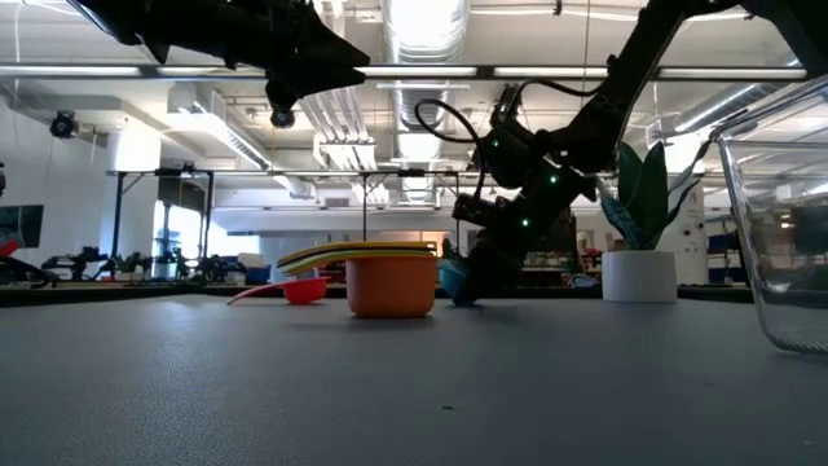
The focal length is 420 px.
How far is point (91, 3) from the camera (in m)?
0.389
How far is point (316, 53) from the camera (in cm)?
42.2
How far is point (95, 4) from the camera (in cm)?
38.9
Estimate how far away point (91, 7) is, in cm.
38.9
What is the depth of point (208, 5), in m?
0.410
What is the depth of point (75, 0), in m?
0.397
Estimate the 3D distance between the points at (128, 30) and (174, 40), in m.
0.049
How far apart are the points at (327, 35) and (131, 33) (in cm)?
19.9
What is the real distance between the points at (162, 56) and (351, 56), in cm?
19.1
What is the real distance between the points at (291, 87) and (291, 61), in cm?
3.0
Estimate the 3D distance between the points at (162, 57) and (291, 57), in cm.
12.7
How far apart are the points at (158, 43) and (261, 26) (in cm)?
10.2
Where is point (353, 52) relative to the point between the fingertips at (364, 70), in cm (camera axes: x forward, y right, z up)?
-2.4, -0.8, 1.0
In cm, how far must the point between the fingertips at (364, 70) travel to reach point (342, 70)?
2.8
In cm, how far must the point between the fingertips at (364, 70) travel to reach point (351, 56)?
2.9
